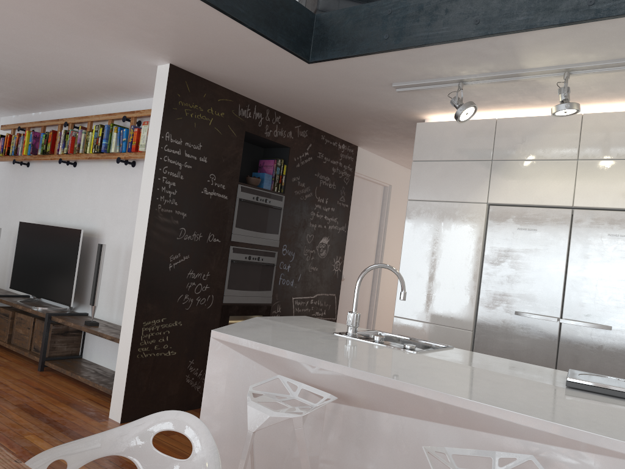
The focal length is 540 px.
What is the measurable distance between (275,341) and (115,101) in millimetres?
3542

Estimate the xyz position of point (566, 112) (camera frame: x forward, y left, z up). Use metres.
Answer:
(2.97, -1.39, 0.67)

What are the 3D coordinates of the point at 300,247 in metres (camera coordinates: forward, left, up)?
(5.09, 0.11, -0.12)

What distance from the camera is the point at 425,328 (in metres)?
4.04

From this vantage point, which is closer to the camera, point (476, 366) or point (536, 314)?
point (476, 366)

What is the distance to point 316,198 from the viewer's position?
523 cm

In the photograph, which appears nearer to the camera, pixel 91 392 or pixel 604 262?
pixel 604 262

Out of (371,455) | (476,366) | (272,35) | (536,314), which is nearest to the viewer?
(371,455)

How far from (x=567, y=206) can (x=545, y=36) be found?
1290mm

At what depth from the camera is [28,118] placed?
619 cm

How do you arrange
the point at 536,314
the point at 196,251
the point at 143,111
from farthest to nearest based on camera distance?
1. the point at 143,111
2. the point at 196,251
3. the point at 536,314

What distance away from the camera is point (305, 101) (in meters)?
4.29

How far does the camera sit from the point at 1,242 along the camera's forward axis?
627cm

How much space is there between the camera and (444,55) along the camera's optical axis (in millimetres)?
3043

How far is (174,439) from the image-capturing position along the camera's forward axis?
353 cm

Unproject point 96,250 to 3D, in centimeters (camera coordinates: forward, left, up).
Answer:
(506, 202, -15)

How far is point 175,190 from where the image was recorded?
3.90m

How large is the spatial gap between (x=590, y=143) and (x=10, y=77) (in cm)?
467

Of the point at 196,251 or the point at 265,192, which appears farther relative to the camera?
the point at 265,192

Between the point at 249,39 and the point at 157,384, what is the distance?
8.05 ft

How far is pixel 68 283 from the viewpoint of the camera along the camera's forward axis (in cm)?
494

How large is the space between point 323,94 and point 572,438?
3.02m

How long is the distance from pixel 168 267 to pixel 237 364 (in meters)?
1.53
